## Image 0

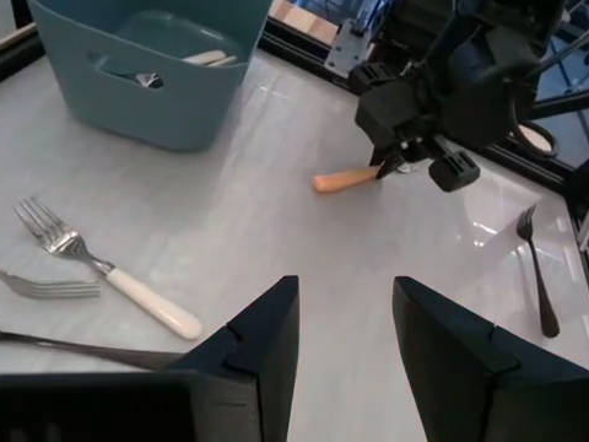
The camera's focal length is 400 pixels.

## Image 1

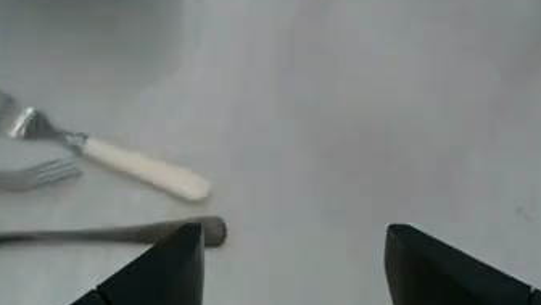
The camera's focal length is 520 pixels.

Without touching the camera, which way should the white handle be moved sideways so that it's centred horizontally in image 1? right
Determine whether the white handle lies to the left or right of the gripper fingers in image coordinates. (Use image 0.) left
